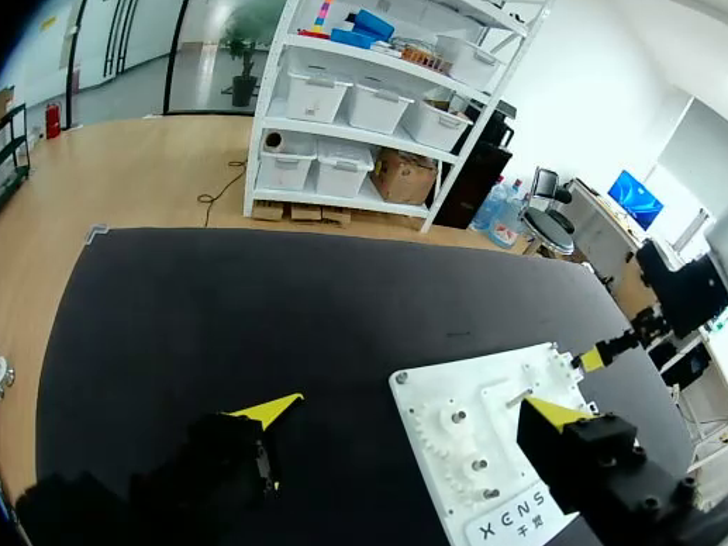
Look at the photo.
point <611, 120>-point <193, 366> closer to camera:
Point <193, 366>
direct distance point <193, 366>–point <528, 481>:
0.4 m
estimated 3D distance, point <532, 148> to point <597, 254>:
1.3 m
real distance point <611, 120> to point <531, 389>:
3.2 m
